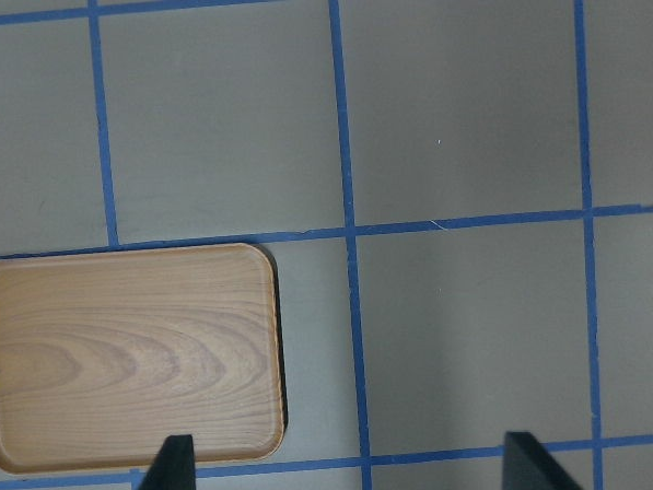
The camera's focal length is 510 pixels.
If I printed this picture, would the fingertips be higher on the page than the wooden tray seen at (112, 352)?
No

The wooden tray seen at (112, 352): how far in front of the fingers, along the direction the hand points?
About 359 millimetres

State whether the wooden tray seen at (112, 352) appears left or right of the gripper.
Left

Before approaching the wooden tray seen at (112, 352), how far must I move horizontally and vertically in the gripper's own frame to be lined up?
Left by 217 millimetres, then down by 75 millimetres

